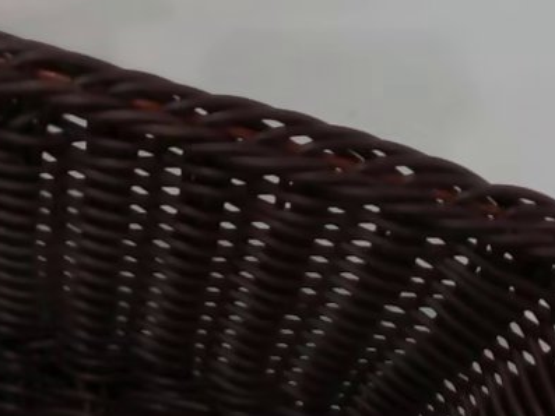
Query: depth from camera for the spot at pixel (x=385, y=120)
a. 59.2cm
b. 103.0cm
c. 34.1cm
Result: c
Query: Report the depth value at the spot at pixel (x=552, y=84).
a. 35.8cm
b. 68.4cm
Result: a
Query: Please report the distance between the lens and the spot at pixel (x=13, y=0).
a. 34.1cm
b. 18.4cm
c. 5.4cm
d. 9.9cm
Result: a
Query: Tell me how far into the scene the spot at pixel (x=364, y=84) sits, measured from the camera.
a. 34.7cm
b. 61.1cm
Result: a
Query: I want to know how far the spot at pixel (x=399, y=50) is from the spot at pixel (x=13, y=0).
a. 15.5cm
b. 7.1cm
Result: a
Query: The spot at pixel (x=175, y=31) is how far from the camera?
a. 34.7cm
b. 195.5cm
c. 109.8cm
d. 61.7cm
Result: a
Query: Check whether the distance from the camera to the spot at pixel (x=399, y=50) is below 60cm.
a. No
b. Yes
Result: b
